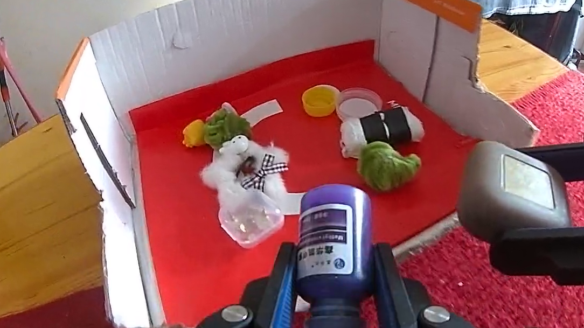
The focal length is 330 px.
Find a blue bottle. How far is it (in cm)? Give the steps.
Location: (335, 241)
Opposite edges: (297, 268), (373, 268)
Size in pixels = 373 - 297 = 76 px
Real size ≈ 2.4 cm
Depth = focal length · real size / size in pixels = 330 · 2.4 / 76 = 10.4 cm
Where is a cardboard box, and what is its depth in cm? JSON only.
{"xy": [425, 32], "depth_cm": 26.8}
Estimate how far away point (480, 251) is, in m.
0.20
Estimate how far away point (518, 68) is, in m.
0.39
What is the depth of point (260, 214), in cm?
19.6
